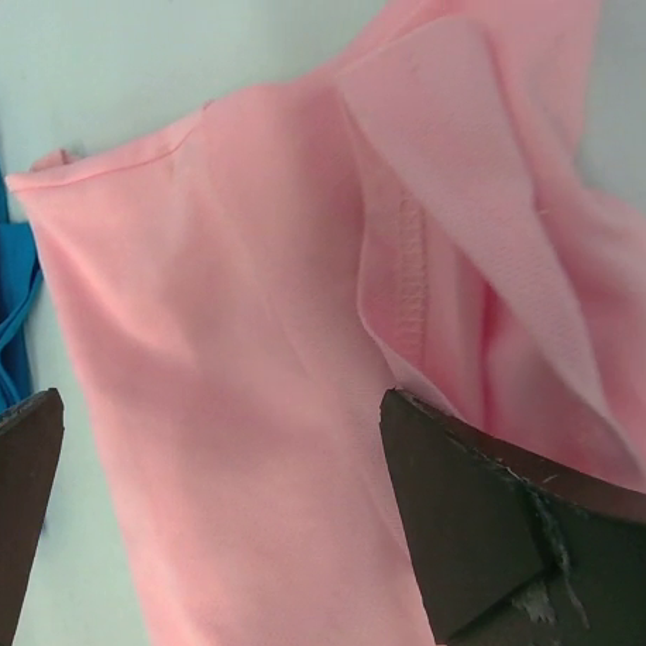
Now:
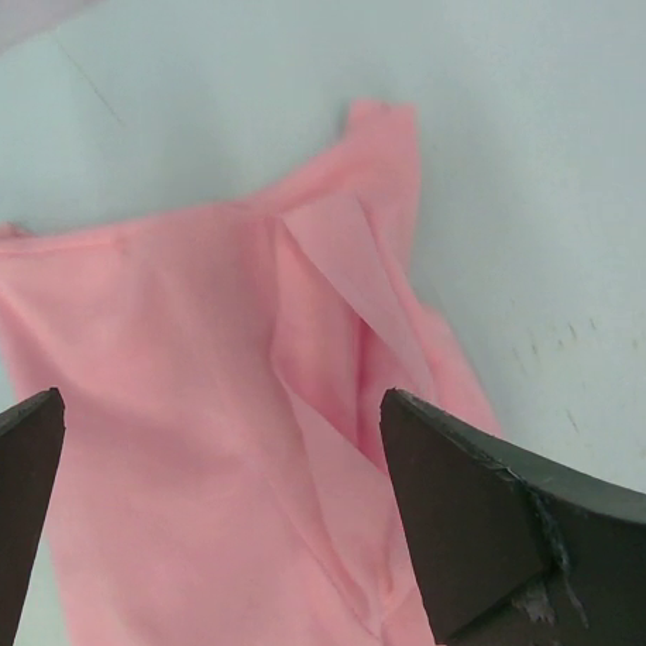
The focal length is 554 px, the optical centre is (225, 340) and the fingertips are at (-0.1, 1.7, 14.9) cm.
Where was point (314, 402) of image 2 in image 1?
[410, 354]
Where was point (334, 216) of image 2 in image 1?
[423, 64]
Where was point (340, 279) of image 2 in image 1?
[418, 169]
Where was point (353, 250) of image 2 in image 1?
[456, 115]
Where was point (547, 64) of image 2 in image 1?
out of view
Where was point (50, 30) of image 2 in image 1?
out of view
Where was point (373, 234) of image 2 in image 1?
[498, 81]
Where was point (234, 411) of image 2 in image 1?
[308, 364]
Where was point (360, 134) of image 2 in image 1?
out of view
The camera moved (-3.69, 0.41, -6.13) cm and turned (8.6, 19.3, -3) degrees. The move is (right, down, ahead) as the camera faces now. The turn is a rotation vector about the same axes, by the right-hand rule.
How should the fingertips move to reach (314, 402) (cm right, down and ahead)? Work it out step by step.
Match in image 1: (410, 354)
Lens distortion: small
Corrected for the turn = (410, 354) rotated by (-8.6, -19.3, 3) degrees = (215, 441)
Parallax in x = 215 − 314 = -99 px
Pixels from centre = 215 − 225 = -10 px
Depth = (focal length × move right − pixels from centre × move ahead) ÷ parallax = (554 × (-3.69) − (-10) × (-6.13)) ÷ (-99) = (-2044.26 − 61.3) ÷ (-99) = -2105.56 ÷ (-99) = 21.3 cm
Right of the camera = (x − centre x) × depth ÷ focal length = (314 − 225) × 21.3 ÷ 554 = 3.4 cm
Down from the camera = (y − centre y) × depth ÷ focal length = (402 − 340) × 21.3 ÷ 554 = 2.4 cm
Offset = (right, down, depth) − fingertips = (3.4, 2.4, 21.3) − (-0.1, 1.7, 14.9) = (3.5, 0.7, 6.4) cm
Would the fingertips close on that exact spot? no
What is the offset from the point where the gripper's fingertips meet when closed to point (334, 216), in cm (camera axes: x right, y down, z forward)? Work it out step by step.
Match in image 1: (423, 64)
Lens distortion: small
Corrected for the turn = (423, 64) rotated by (-8.6, -19.3, 3) degrees = (233, 179)
Parallax in x = 233 − 334 = -101 px
Pixels from centre = 233 − 225 = 8 px
Depth = (focal length × move right − pixels from centre × move ahead) ÷ parallax = (554 × (-3.69) − 8 × (-6.13)) ÷ (-101) = (-2044.26 − (-49.04)) ÷ (-101) = -1995.22 ÷ (-101) = 19.8 cm
Right of the camera = (x − centre x) × depth ÷ focal length = (334 − 225) × 19.8 ÷ 554 = 3.9 cm
Down from the camera = (y − centre y) × depth ÷ focal length = (216 − 340) × 19.8 ÷ 554 = -4.4 cm
Offset = (right, down, depth) − fingertips = (3.9, -4.4, 19.8) − (-0.1, 1.7, 14.9) = (4.0, -6.1, 4.9) cm
Would the fingertips close on that exact spot? no
